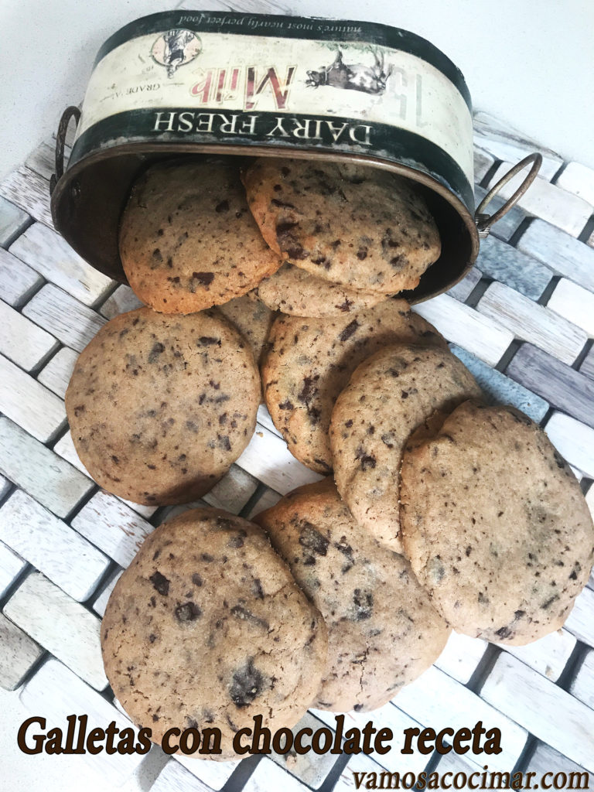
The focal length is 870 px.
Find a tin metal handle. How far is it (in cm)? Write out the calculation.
Location: (61, 141)
Edge pixels: (51, 194), (71, 104)
Span in pixels = sqrt((71 - 51)**2 + (194 - 104)**2) = 92 px
Actual span ~ 3.3 cm
Depth = focal length * actual span / span in pixels = 870 * 3.3 / 92 = 31.2 cm
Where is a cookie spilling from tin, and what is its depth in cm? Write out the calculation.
Location: (212, 632)
Edge pixels: (158, 527), (271, 729)
Span in pixels = sqrt((271 - 158)**2 + (729 - 527)**2) = 231 px
Actual span ~ 8.1 cm
Depth = focal length * actual span / span in pixels = 870 * 8.1 / 231 = 30.5 cm
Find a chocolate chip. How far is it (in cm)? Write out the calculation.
Location: (245, 684)
Edge pixels: (237, 706), (253, 658)
Span in pixels = sqrt((253 - 237)**2 + (706 - 658)**2) = 51 px
Actual span ~ 1.7 cm
Depth = focal length * actual span / span in pixels = 870 * 1.7 / 51 = 29.0 cm
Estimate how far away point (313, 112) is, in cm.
26.0
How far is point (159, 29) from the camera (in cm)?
28.2
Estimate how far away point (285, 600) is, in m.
0.301
